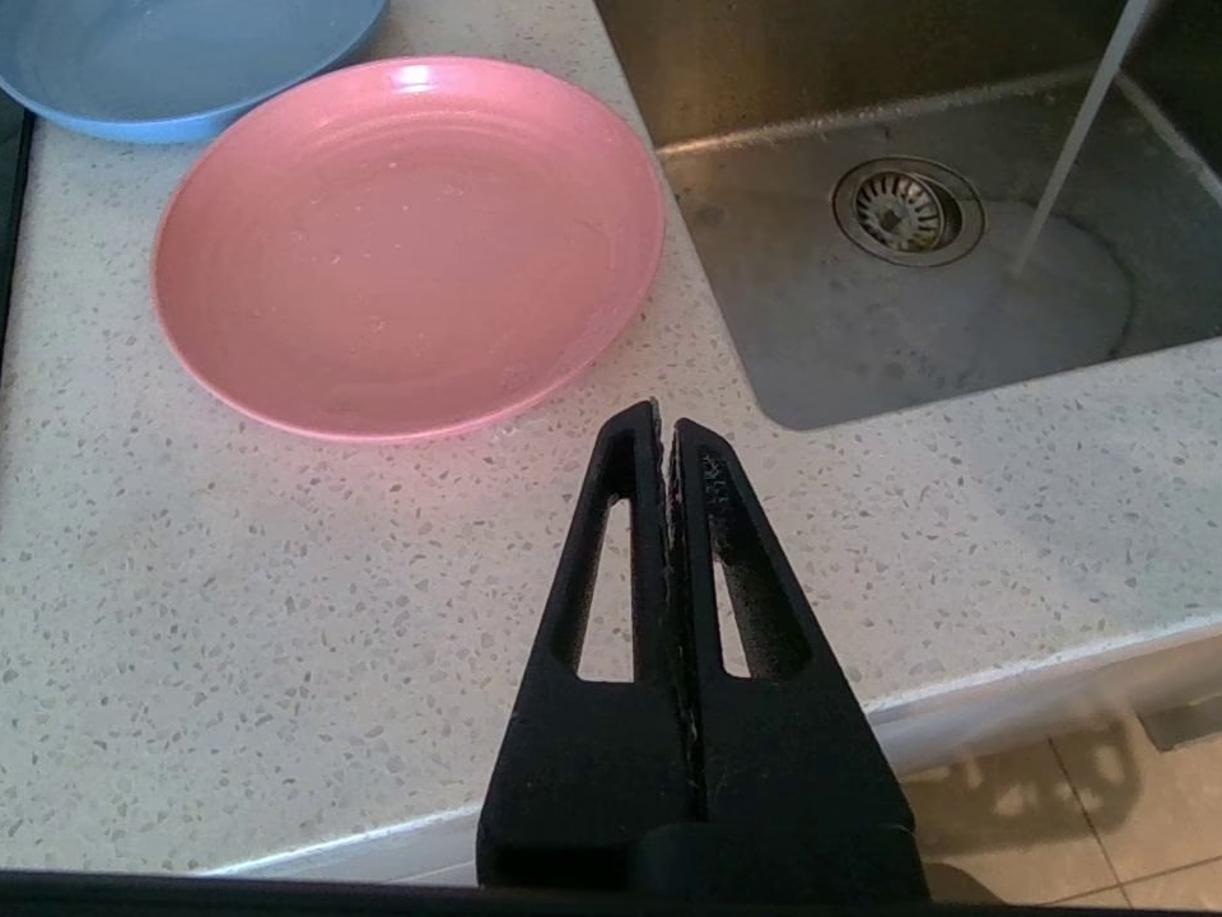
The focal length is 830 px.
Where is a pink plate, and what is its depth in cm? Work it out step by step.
Position in the image: (413, 237)
Edge pixels: (155, 248), (661, 248)
Apparent span = 661 - 155 = 506 px
True span ≈ 20.5 cm
Depth = focal length × true span / apparent span = 830 × 20.5 / 506 = 33.6 cm
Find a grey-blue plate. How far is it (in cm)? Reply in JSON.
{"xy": [141, 71], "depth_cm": 43.8}
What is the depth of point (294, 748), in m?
0.263
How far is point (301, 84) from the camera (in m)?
0.390
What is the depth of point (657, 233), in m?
0.333
